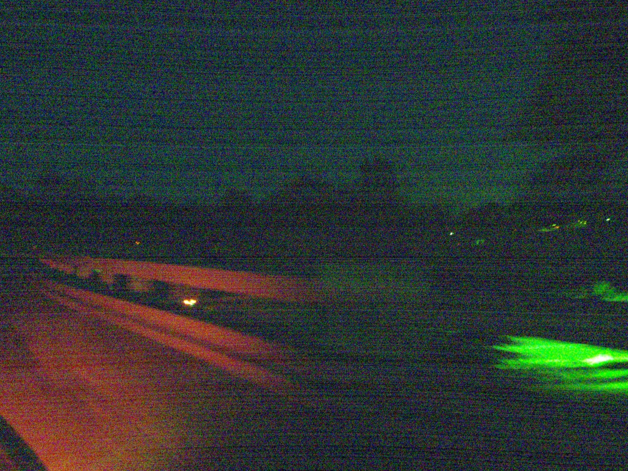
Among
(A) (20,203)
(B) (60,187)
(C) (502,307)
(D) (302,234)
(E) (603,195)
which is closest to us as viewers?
(C) (502,307)

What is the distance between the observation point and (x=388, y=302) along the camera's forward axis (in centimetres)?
821

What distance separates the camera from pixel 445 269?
8009 millimetres

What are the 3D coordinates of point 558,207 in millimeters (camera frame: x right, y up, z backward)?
(7496, 846, -12032)

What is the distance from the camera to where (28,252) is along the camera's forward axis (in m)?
65.2

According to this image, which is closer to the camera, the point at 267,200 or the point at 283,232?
the point at 283,232

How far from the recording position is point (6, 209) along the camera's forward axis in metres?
64.3

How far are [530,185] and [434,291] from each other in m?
6.17

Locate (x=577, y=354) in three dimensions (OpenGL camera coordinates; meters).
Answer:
(1.14, -0.50, -1.70)

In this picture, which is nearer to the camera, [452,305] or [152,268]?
[452,305]

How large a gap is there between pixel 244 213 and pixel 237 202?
2389 mm

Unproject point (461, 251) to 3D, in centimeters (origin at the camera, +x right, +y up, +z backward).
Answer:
(333, -36, -886)

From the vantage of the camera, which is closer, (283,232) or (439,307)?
(439,307)

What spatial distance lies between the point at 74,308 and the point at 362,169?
6345 centimetres

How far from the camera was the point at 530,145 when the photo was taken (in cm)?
1184

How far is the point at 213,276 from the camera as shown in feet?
217

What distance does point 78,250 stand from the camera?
7149 cm

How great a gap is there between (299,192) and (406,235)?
5053cm

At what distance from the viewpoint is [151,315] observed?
47447mm

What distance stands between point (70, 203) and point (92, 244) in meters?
12.4

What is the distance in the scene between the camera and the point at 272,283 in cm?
5833

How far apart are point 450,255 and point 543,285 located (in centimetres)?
614

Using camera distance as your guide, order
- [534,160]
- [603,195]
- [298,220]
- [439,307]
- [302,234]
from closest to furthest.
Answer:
[439,307]
[603,195]
[534,160]
[302,234]
[298,220]
